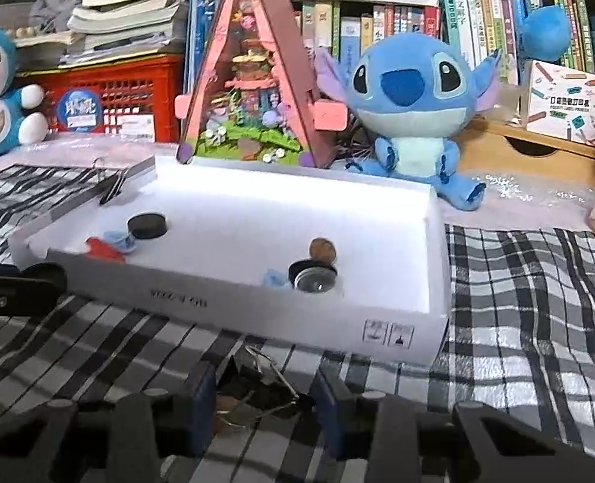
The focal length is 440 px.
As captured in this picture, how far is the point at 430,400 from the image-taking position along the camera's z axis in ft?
0.69

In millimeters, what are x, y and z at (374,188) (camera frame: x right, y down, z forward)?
(75, -52, 426)

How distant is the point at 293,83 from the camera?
1.571 ft

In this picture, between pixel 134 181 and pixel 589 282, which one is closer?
pixel 589 282

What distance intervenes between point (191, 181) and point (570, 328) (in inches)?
15.09

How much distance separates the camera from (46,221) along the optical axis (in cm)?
31.5

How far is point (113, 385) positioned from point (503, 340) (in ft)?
0.75

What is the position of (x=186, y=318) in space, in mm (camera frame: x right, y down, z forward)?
(-66, 45, 255)

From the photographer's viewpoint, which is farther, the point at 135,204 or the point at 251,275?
the point at 135,204

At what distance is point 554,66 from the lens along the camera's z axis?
1.549ft

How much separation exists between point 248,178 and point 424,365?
283mm

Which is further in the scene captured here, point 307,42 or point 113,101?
point 113,101

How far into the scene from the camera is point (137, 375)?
0.21 metres

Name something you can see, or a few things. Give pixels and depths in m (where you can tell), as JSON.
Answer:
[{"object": "black binder clip", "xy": [255, 394]}, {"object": "checked cloth", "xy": [567, 317], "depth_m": 0.276}]

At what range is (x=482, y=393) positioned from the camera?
21.4cm

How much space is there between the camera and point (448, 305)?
231mm

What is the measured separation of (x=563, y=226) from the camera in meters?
0.44

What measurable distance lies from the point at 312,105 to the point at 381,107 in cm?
9.7
